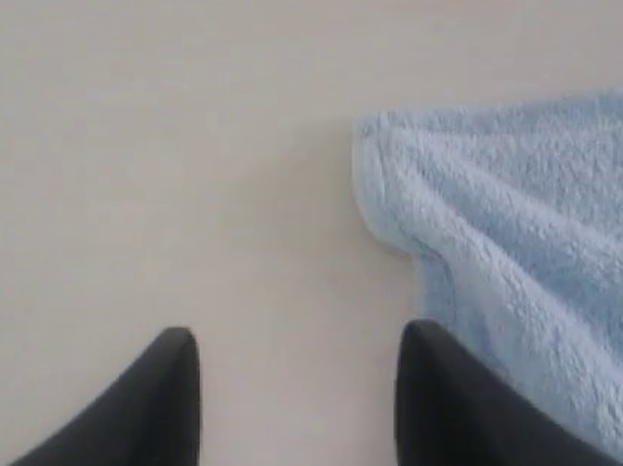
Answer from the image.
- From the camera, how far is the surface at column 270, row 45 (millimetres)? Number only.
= 417
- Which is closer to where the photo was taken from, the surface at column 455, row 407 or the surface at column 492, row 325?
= surface at column 455, row 407
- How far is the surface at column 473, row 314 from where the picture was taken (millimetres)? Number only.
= 315
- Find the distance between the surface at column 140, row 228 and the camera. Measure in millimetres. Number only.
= 388
